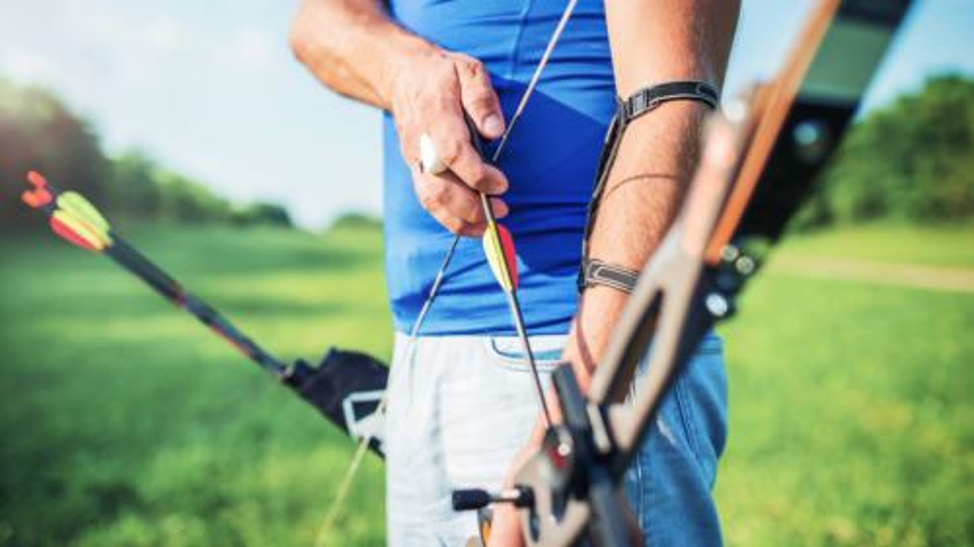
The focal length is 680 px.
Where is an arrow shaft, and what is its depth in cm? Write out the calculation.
Pixel: (154, 275)
Edge pixels: (43, 187), (283, 376)
Size in the image = sqrt((283 - 43)^2 + (376 - 187)^2) = 305 px
Physical size ≈ 33.0 cm
Distance = focal length * physical size / size in the image = 680 * 33.0 / 305 = 73.6 cm
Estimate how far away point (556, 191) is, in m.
0.503
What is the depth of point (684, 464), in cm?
47.1
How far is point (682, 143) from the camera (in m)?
0.412
